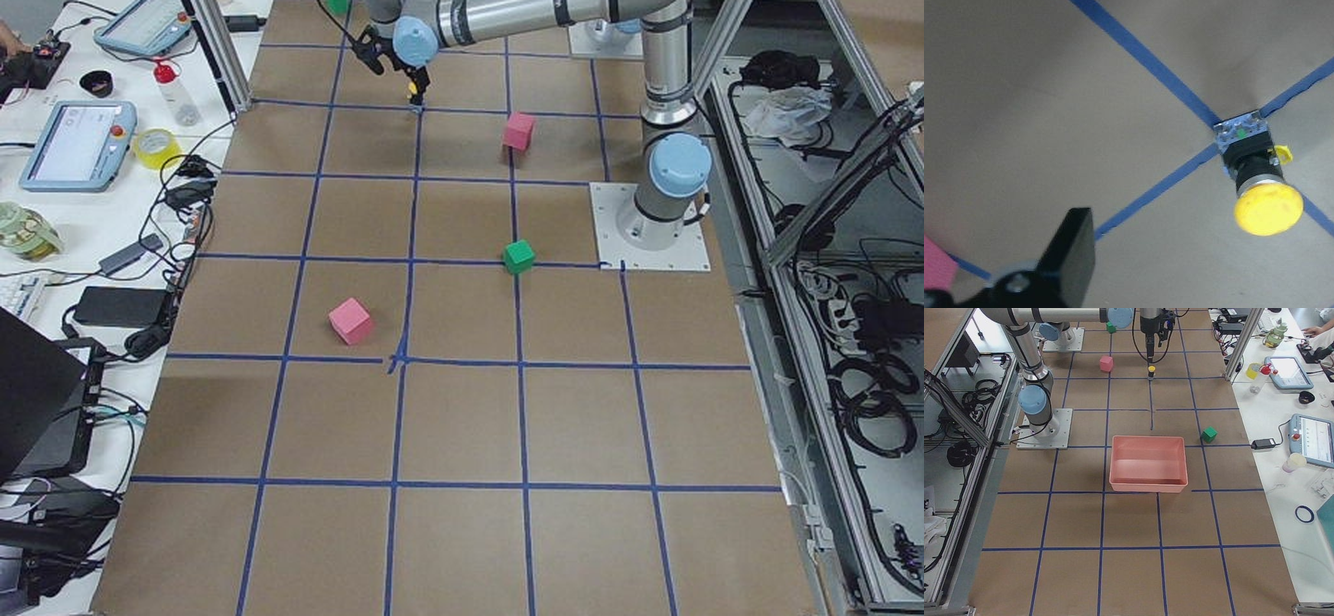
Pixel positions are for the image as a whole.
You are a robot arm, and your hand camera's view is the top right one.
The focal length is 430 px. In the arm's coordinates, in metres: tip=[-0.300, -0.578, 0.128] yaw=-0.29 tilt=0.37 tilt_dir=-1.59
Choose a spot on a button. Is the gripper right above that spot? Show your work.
Button: pixel (1257, 186)
Going straight down, the gripper lands at: (1191, 61)
Offset right in the picture: about 0.028 m
Offset up in the picture: about -0.043 m
Picture right, in the arm's axes = (cos(yaw), sin(yaw)) = (cos(-0.29), sin(-0.29)) = (0.958, -0.286)
Picture up, in the arm's axes = (-sin(yaw), cos(yaw)) = (0.286, 0.958)
Move = offset right * picture right + offset up * picture up = 0.028 * (0.958, -0.286) + (-0.043) * (0.286, 0.958) = (0.015, -0.049) m
Goal = tip + move = (-0.300, -0.578) + (0.015, -0.049) = (-0.285, -0.627) m
Length of the move = sqrt(0.015^2 + (-0.049)^2) = 0.051 m
Lined up (within 0.02 m)? 0.051 >= 0.02, so no
